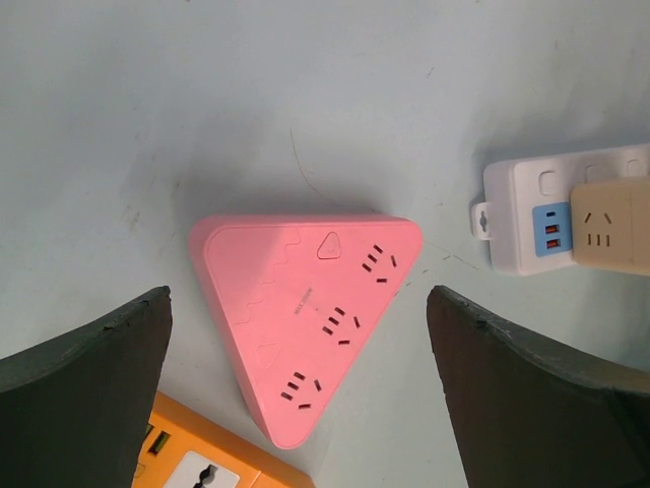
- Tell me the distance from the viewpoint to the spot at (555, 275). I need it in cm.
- 34.7 centimetres
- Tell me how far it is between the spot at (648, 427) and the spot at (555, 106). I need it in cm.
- 33.9 centimetres
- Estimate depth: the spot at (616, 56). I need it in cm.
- 36.2 centimetres
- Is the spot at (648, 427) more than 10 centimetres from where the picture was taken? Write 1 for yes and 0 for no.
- 0
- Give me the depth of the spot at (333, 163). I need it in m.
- 0.277 metres
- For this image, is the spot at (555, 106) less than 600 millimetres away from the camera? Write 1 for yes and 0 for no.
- 1
